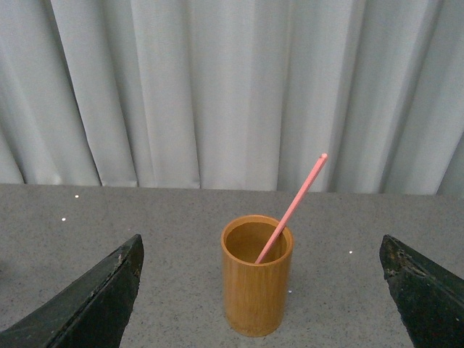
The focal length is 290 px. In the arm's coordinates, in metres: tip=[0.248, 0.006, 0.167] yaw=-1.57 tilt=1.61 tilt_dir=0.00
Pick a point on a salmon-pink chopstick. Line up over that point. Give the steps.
Salmon-pink chopstick: at (322, 159)
Where the gripper would land: below the picture
Gap right in the picture: about 0.086 m
Gap up in the picture: about 0.203 m
Picture right, in the arm's axes = (cos(yaw), sin(yaw)) = (cos(-1.57), sin(-1.57)) = (0.001, -1.000)
Picture up, in the arm's axes = (-sin(yaw), cos(yaw)) = (1.000, 0.001)
Move = gap right * picture right + gap up * picture up = 0.086 * (0.001, -1.000) + 0.203 * (1.000, 0.001) = (0.203, -0.086) m
Goal = tip + move = (0.248, 0.006) + (0.203, -0.086) = (0.451, -0.080) m
Length of the move = sqrt(0.203^2 + (-0.086)^2) = 0.220 m
Lined up already (within 0.02 m)? 0.220 >= 0.02, so no
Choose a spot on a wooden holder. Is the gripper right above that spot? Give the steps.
Wooden holder: at (255, 288)
Where the gripper would land: below the picture
Gap right in the picture: about 0.011 m
Gap up in the picture: about 0.133 m
Picture right, in the arm's axes = (cos(yaw), sin(yaw)) = (cos(-1.57), sin(-1.57)) = (0.001, -1.000)
Picture up, in the arm's axes = (-sin(yaw), cos(yaw)) = (1.000, 0.001)
Move = gap right * picture right + gap up * picture up = 0.011 * (0.001, -1.000) + 0.133 * (1.000, 0.001) = (0.133, -0.011) m
Goal = tip + move = (0.248, 0.006) + (0.133, -0.011) = (0.381, -0.005) m
Length of the move = sqrt(0.133^2 + (-0.011)^2) = 0.133 m
Lined up (within 0.02 m)? 0.133 >= 0.02, so no
